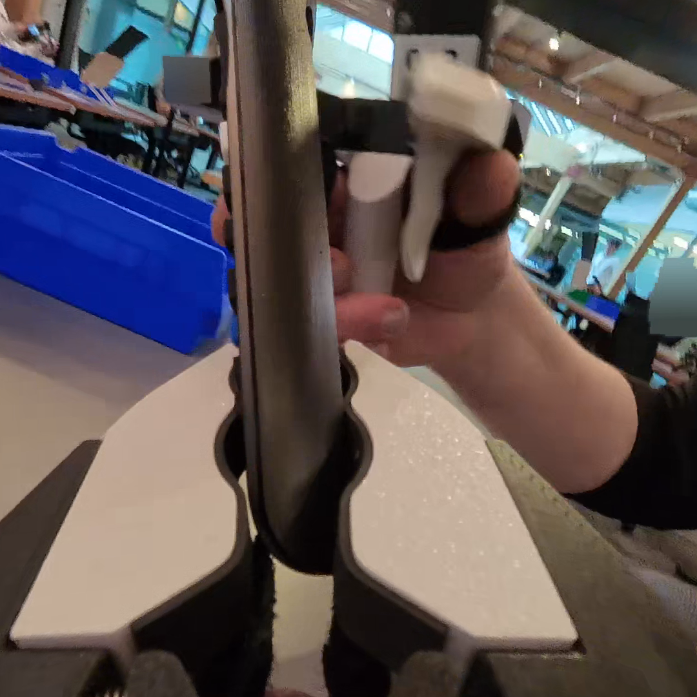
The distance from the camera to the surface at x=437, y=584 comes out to 6.7 centimetres.
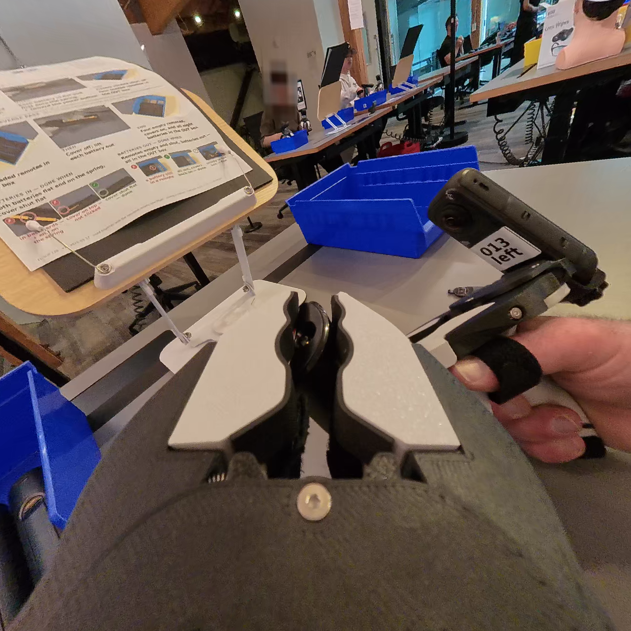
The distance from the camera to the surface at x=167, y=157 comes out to 34.5 centimetres.
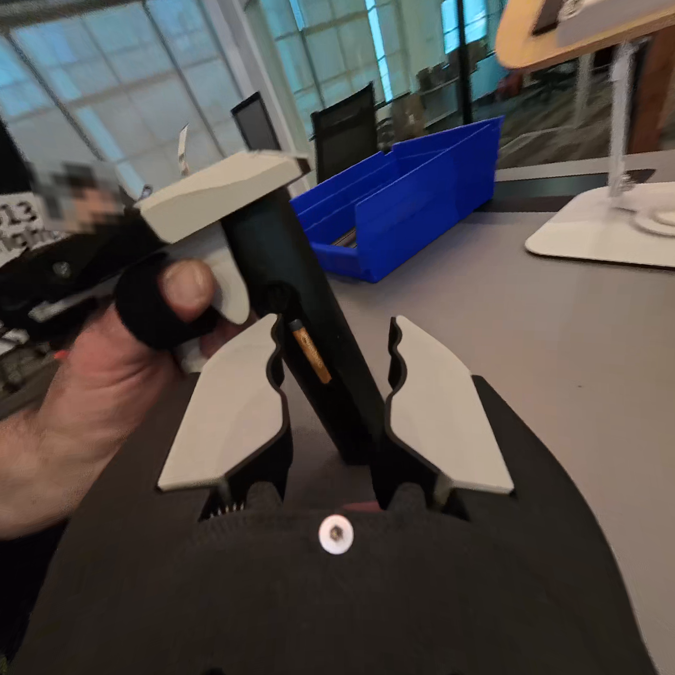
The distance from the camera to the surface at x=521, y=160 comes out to 279.2 centimetres.
